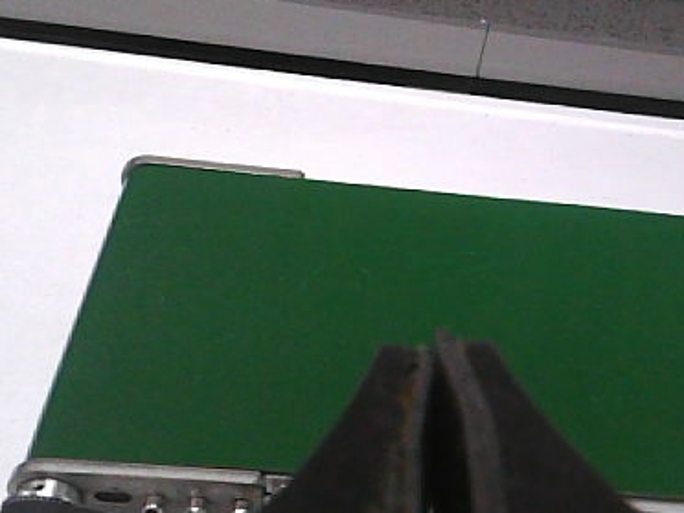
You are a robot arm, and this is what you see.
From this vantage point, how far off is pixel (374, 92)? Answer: 59.3 centimeters
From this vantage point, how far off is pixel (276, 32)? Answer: 58.6 centimeters
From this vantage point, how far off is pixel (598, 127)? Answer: 58.7 centimeters
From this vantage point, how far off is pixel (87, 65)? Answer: 58.5 centimeters
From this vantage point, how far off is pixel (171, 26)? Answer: 59.1 centimeters
